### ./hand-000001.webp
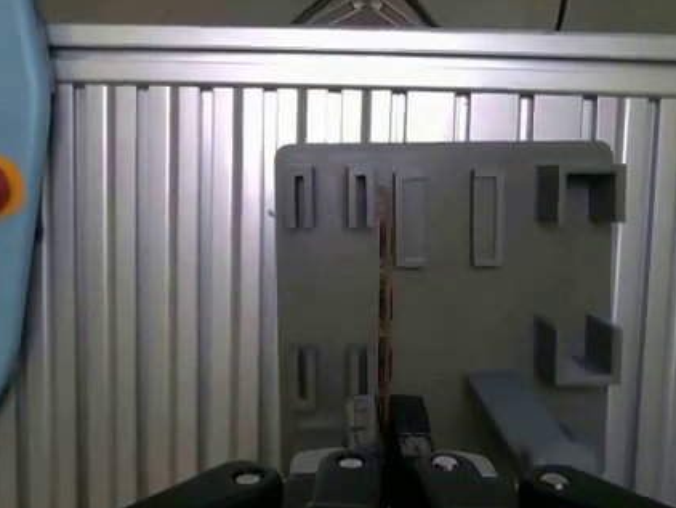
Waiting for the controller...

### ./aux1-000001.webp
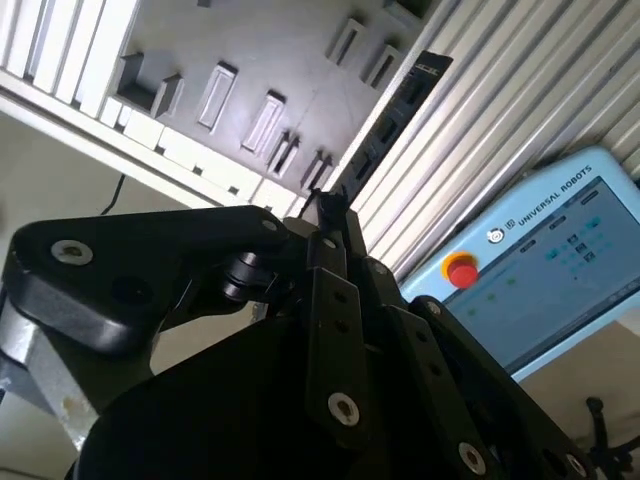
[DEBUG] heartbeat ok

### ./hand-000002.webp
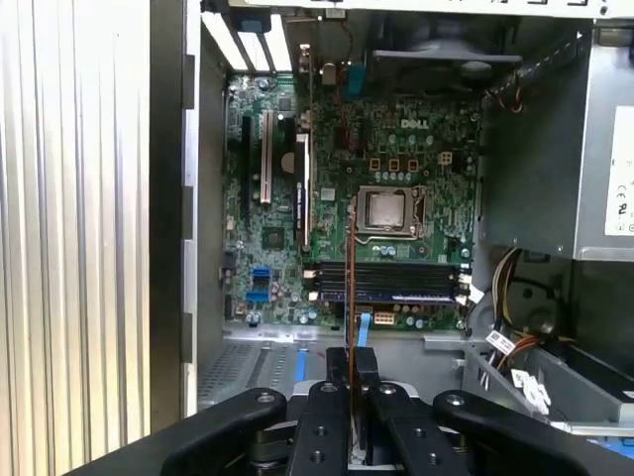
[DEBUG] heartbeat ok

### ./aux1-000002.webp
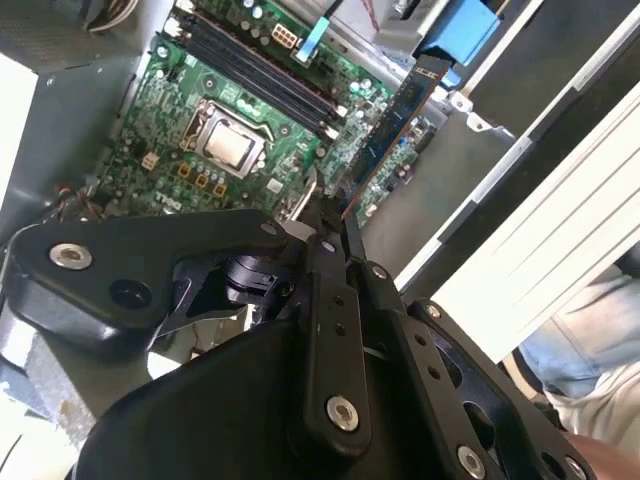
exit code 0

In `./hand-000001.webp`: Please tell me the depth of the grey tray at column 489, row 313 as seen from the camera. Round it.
Approximately 40 cm.
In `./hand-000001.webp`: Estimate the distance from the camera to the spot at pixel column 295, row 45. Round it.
Estimated at 38 cm.
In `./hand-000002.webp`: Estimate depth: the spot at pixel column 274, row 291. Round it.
Roughly 38 cm.
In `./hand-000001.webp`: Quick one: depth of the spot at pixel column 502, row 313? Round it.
Roughly 40 cm from the viewpoint.
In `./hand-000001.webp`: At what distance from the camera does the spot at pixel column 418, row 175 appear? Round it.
About 38 cm from the camera.
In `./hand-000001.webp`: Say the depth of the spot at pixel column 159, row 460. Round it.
The spot at pixel column 159, row 460 sits about 41 cm away.
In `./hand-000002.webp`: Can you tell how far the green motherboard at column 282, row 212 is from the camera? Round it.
Around 38 cm.
